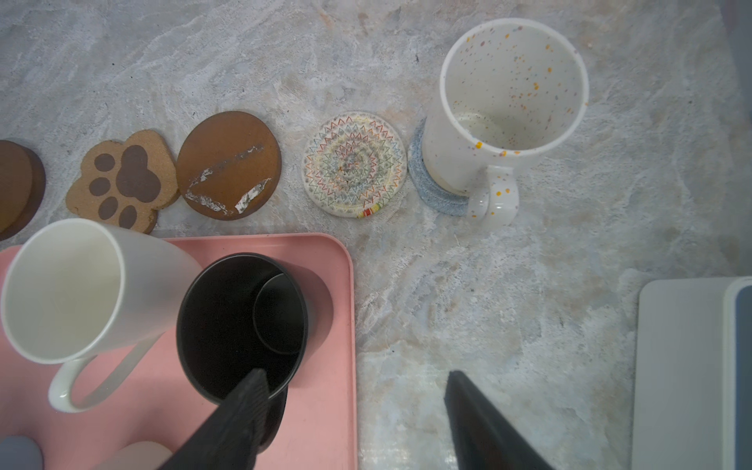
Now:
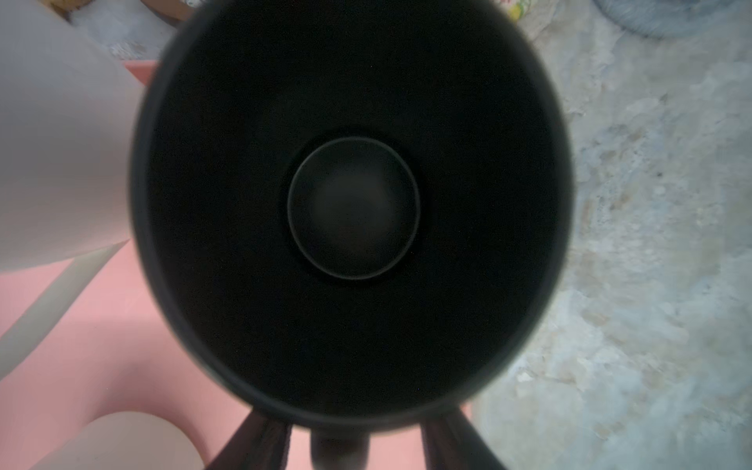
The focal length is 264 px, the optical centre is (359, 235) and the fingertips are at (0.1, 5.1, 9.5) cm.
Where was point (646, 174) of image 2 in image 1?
[464, 290]
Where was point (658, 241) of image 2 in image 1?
[478, 332]
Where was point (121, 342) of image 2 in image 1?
[150, 394]
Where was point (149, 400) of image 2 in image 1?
[157, 433]
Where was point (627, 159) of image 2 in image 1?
[451, 281]
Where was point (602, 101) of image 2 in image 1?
[432, 249]
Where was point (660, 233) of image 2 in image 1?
[479, 326]
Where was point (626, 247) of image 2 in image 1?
[458, 335]
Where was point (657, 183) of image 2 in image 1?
[471, 295]
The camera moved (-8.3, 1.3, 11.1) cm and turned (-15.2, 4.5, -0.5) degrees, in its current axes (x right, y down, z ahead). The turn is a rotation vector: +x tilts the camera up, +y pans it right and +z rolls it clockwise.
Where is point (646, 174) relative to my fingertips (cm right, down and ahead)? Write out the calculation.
Match in image 1: (464, 290)
Lens distortion: small
Without the rotation = (464, 290) rotated by (15.2, -4.5, 0.5) degrees = (439, 219)
Parallax in x = 439 - 646 = -207 px
Pixels from centre = 439 - 359 = 80 px
Depth = (focal length × move right - pixels from centre × move ahead) / parallax = (264 × (-8.3) - 80 × 11.1) / (-207) = (-2191.2 - 888) / (-207) = -3079.2 / (-207) = 14.9 cm
Right of the camera ≈ 16.3 cm
Down from the camera ≈ -3.2 cm
From the fingertips = (right, down, depth) - fingertips = (16.3, -3.2, 14.9) - (0.1, 5.1, 9.5) = (16.2, -8.3, 5.4) cm
Between the fingers? no
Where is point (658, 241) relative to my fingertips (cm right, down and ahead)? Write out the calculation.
Match in image 1: (478, 332)
Lens distortion: small
Without the rotation = (478, 332) rotated by (15.2, -4.5, 0.5) degrees = (447, 257)
Parallax in x = 447 - 658 = -211 px
Pixels from centre = 447 - 359 = 88 px
Depth = (focal length × move right - pixels from centre × move ahead) / parallax = (264 × (-8.3) - 88 × 11.1) / (-211) = (-2191.2 - 976.8) / (-211) = -3168 / (-211) = 15.0 cm
Right of the camera = (x - centre x) × depth / focal length = (658 - 359) × 15.0 / 264 = 17.0 cm
Down from the camera = (y - centre y) × depth / focal length = (241 - 235) × 15.0 / 264 = 0.3 cm
From the fingertips = (right, down, depth) - fingertips = (17.0, 0.3, 15.0) - (0.1, 5.1, 9.5) = (16.9, -4.8, 5.5) cm
Between the fingers? no
